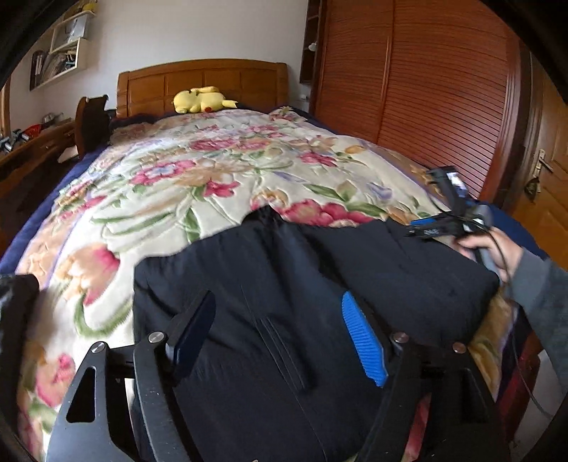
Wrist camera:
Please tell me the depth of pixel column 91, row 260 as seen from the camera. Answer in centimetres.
26 centimetres from the camera.
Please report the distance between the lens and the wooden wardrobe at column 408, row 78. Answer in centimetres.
Maybe 67 centimetres.
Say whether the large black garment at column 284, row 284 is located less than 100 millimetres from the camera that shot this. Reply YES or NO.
NO
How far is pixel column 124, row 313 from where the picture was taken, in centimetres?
Its depth is about 21 centimetres.
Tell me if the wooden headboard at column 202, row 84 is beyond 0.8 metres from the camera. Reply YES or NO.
YES
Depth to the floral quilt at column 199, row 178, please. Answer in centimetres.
It's 52 centimetres away.
